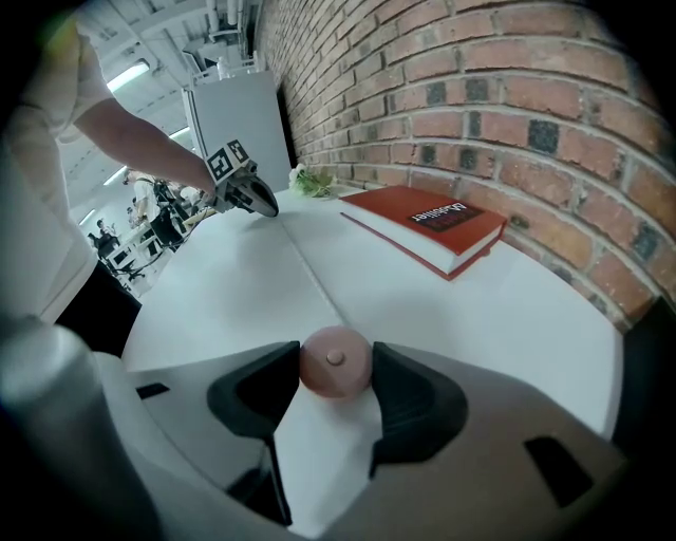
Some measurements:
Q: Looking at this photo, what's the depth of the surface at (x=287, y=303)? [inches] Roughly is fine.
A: approximately 6 in
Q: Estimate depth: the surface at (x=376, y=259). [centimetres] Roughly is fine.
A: approximately 20 cm
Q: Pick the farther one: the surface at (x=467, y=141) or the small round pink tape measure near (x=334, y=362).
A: the surface at (x=467, y=141)
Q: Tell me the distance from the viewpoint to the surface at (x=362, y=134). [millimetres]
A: approximately 377 mm
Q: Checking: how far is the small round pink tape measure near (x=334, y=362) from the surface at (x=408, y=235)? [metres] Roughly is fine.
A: approximately 0.16 m
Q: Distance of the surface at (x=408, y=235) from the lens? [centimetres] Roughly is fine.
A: approximately 18 cm
